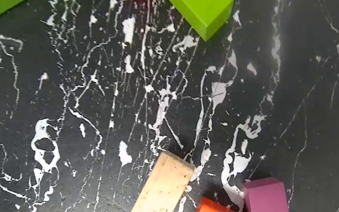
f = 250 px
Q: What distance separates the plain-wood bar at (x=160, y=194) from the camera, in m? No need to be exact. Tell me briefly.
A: The distance between the lens and the plain-wood bar at (x=160, y=194) is 0.19 m.
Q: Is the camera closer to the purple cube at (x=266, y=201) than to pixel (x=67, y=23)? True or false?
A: true
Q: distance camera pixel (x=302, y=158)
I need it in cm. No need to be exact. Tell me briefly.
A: Seen from the camera, pixel (x=302, y=158) lies at a depth of 21 cm.
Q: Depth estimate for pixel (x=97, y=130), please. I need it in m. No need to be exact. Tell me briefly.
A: Measured from the camera, pixel (x=97, y=130) is 0.24 m away.
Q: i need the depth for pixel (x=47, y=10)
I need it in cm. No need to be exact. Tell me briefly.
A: The estimated depth of pixel (x=47, y=10) from the camera is 25 cm.
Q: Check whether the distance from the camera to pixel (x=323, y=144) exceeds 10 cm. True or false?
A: true
